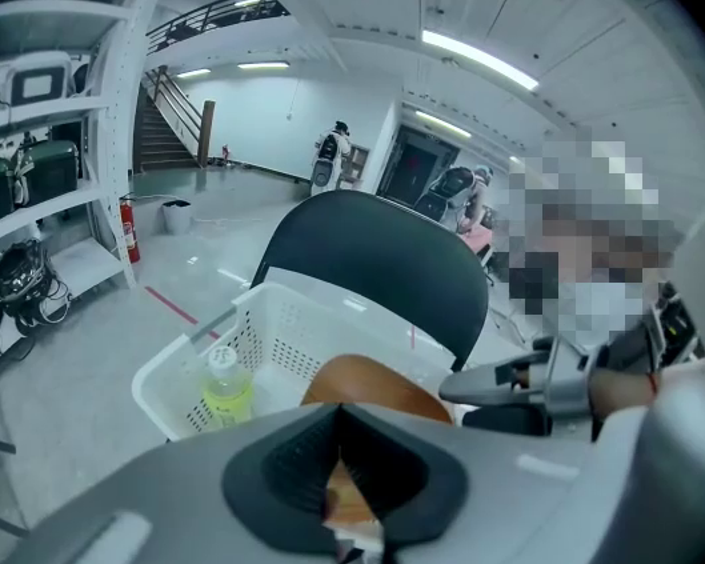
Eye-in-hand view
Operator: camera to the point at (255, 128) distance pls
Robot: Roughly 141.3 inches from the viewpoint.
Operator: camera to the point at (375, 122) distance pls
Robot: Roughly 127.4 inches from the viewpoint.
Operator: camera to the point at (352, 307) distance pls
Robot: Roughly 55.2 inches from the viewpoint.
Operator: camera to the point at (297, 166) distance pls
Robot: Roughly 151.1 inches from the viewpoint.
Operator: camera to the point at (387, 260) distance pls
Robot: Roughly 14.1 inches from the viewpoint.
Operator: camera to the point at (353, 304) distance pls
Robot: Roughly 56.6 inches from the viewpoint.
